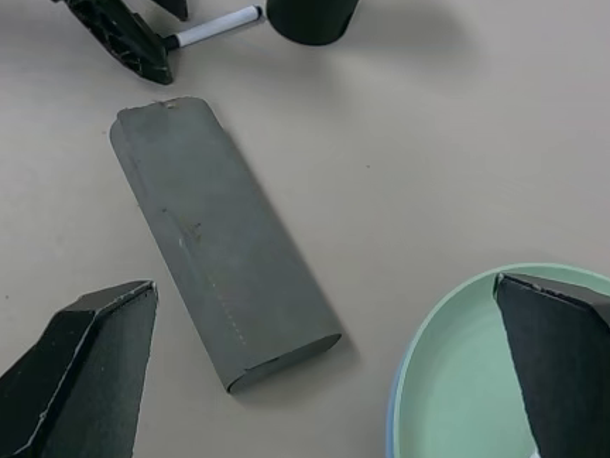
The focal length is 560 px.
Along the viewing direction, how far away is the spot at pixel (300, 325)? Approx. 246mm.
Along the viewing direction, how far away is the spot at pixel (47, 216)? Approx. 261mm.
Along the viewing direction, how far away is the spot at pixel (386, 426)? Approx. 252mm.
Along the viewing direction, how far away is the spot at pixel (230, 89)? Approx. 333mm.
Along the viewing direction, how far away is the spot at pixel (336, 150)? Approx. 331mm.
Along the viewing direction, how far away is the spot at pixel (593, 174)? Approx. 372mm.
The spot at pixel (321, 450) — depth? Approx. 238mm.
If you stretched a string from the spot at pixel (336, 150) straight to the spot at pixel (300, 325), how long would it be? Approx. 124mm.
